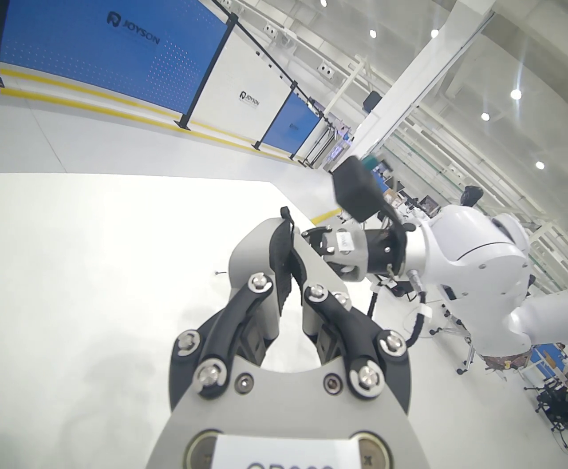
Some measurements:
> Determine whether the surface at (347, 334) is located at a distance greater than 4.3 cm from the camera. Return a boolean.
True
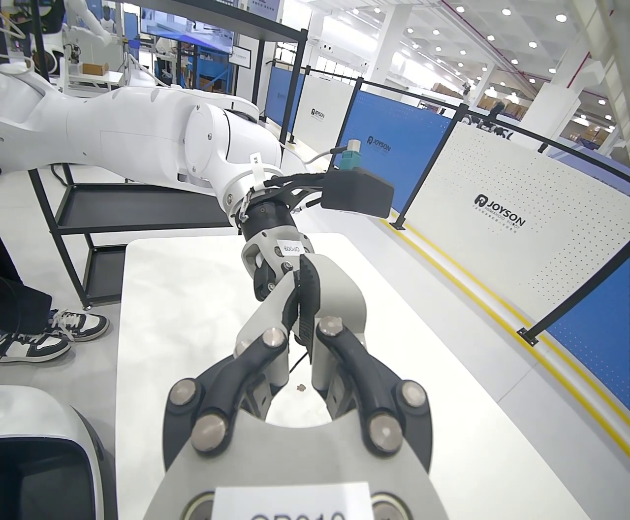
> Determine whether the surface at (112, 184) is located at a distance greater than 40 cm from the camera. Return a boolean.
True
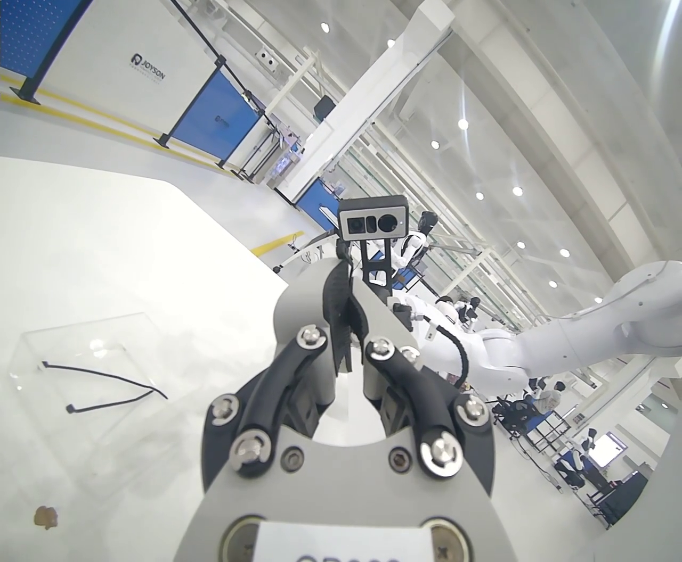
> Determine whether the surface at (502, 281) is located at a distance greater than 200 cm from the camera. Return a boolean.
True
